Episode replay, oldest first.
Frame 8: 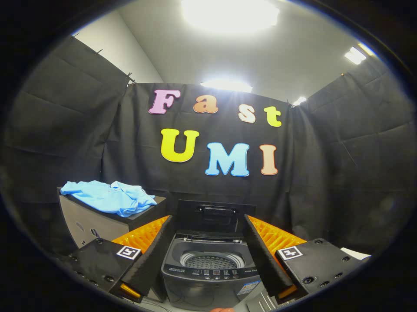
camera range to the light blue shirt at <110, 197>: 35.6 cm
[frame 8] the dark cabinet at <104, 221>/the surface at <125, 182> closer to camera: the dark cabinet at <104, 221>
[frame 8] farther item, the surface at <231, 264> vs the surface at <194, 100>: the surface at <194, 100>
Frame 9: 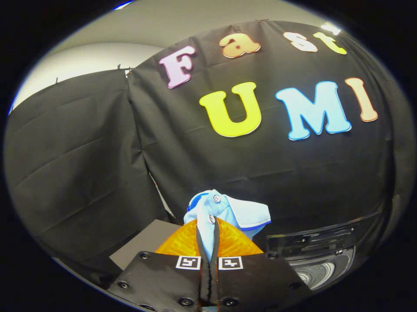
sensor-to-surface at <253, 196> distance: 79.8 cm
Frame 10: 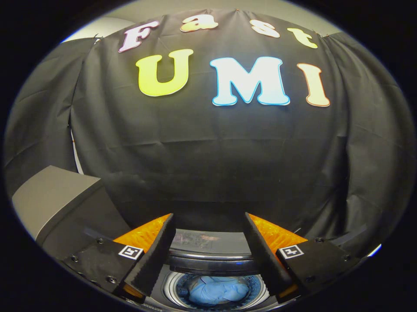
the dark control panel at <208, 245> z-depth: 27.5 cm
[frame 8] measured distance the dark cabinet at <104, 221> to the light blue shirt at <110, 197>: 10.1 cm
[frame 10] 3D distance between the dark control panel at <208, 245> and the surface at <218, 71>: 76.4 cm
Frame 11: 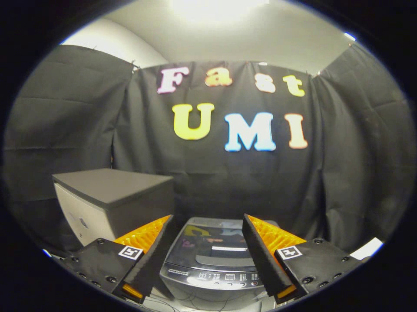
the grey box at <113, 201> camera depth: 22.1 cm
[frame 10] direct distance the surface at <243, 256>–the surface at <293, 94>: 74.2 cm
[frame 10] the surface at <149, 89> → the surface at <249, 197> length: 88.3 cm
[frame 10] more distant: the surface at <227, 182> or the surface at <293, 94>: the surface at <227, 182>
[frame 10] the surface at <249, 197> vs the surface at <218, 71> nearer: the surface at <218, 71>
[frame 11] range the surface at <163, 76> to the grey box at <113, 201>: 129.6 cm
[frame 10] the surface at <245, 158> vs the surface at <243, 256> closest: the surface at <243, 256>
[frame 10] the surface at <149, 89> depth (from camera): 62.6 cm
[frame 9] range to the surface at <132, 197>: 76.0 cm
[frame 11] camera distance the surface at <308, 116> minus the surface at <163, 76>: -18.3 cm
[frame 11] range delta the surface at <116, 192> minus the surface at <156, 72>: -80.5 cm
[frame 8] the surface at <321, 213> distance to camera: 65.8 cm
